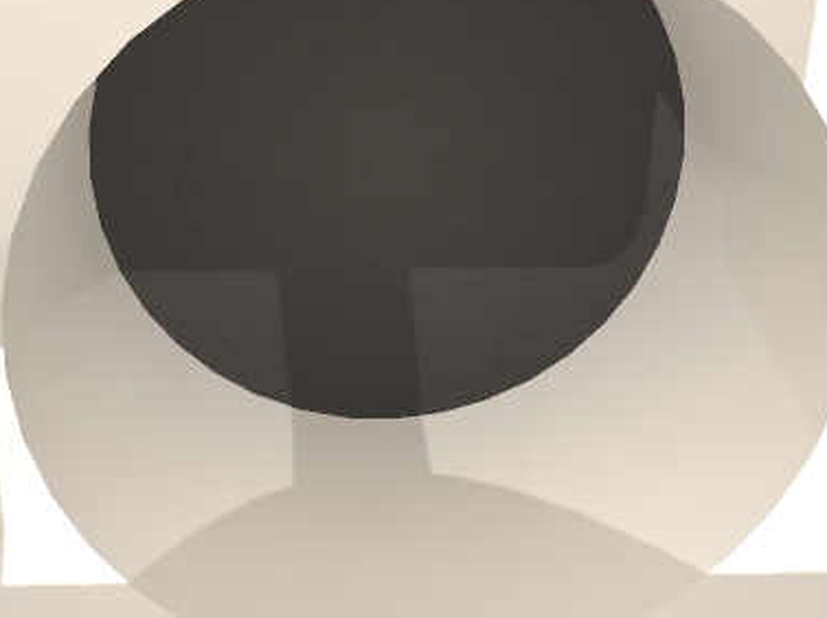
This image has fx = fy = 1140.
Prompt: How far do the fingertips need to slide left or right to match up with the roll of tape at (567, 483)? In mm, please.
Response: Right 16 mm.

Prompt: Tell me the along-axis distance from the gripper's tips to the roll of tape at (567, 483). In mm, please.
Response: 32 mm.

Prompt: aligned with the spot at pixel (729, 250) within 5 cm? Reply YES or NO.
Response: YES.

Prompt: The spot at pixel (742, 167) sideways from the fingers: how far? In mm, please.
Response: Right 33 mm.

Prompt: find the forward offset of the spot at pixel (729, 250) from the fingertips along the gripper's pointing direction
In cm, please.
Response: 3.9 cm.

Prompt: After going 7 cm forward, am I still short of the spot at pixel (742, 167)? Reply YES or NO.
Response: NO.

